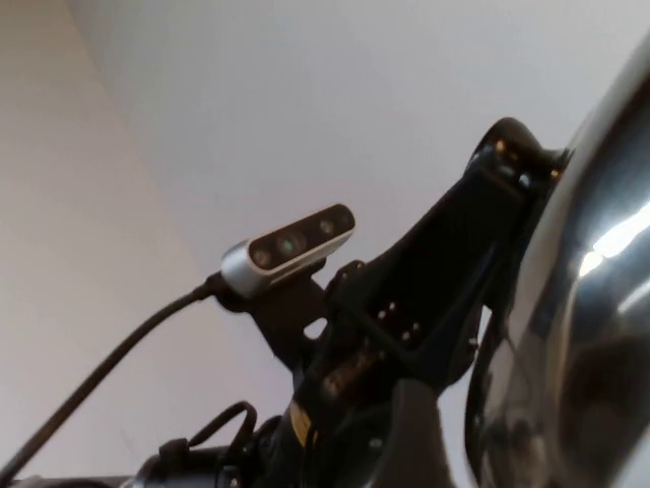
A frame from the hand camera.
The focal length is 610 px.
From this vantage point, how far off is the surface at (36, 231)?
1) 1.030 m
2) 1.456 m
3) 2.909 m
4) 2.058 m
1
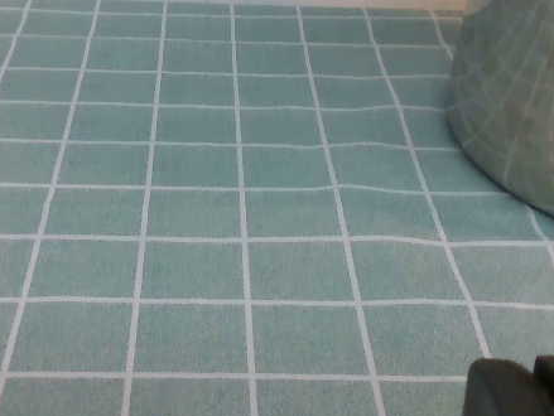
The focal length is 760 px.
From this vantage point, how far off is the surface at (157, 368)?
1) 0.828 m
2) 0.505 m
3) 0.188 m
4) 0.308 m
4
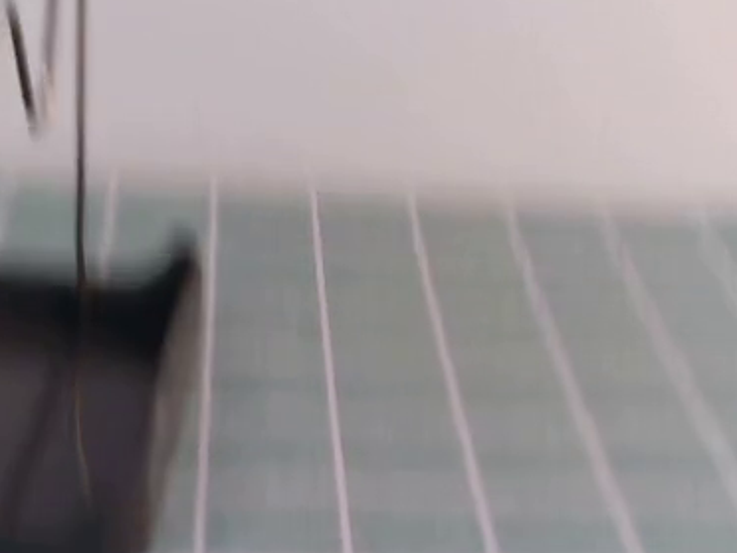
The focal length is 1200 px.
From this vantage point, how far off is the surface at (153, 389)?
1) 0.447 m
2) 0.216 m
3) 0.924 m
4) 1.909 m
1
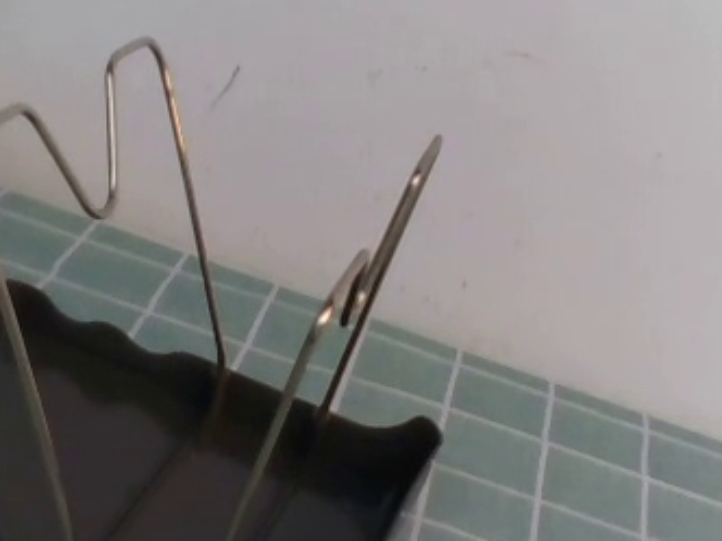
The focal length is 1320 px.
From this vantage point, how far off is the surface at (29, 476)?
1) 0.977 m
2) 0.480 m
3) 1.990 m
2
